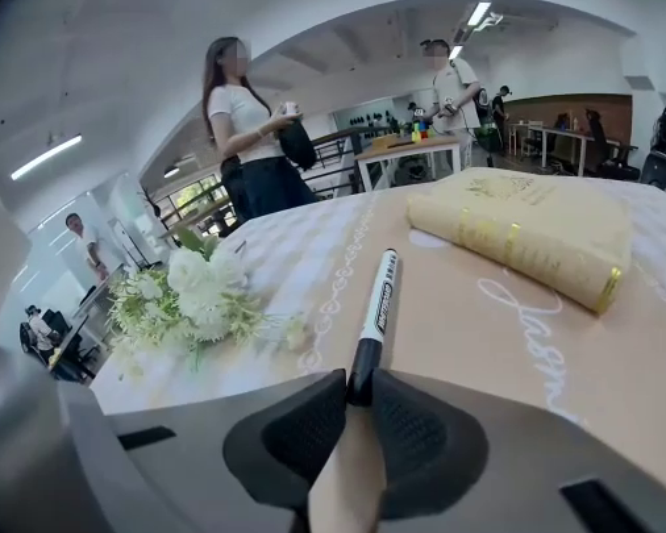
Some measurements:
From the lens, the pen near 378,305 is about 6 in away.
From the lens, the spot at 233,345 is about 7 in away.
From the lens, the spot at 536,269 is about 4 in away.
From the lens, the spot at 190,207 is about 123 in away.
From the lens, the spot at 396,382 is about 3 in away.
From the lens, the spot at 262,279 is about 11 in away.
